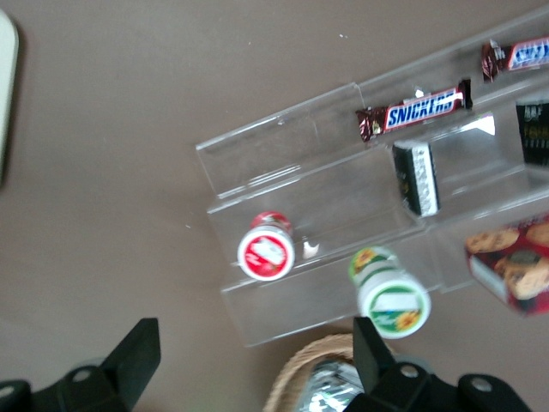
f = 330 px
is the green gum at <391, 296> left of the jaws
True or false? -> false
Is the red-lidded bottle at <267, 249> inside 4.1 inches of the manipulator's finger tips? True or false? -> false
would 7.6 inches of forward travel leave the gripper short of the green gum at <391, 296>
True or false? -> false
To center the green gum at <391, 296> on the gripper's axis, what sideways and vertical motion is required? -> right 4.0 inches; down 1.4 inches
